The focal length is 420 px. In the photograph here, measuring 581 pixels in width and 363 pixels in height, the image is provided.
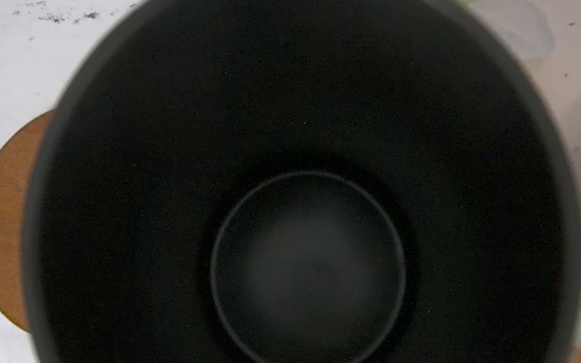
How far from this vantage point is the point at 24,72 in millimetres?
230

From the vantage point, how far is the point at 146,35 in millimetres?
71

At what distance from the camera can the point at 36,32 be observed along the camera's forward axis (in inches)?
9.31

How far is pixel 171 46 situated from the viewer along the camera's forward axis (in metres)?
0.076

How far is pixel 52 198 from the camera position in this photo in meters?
0.066

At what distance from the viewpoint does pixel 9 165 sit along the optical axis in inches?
7.95

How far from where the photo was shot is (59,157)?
66 millimetres

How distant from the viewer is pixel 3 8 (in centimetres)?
24.2

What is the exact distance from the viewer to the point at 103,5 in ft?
0.788
